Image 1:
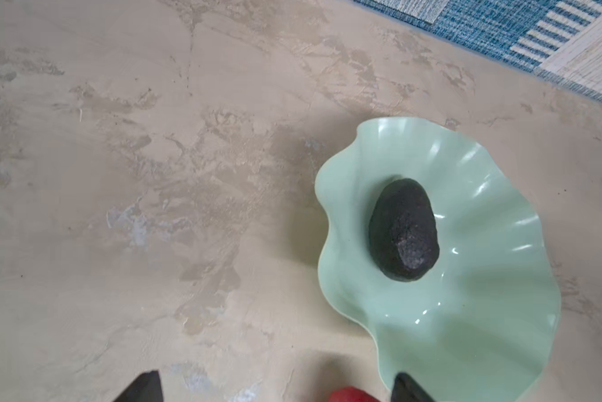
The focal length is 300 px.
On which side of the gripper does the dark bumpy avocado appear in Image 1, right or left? right
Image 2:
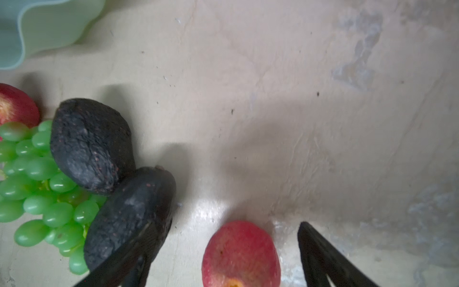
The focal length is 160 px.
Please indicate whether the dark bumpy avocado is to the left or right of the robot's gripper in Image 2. left
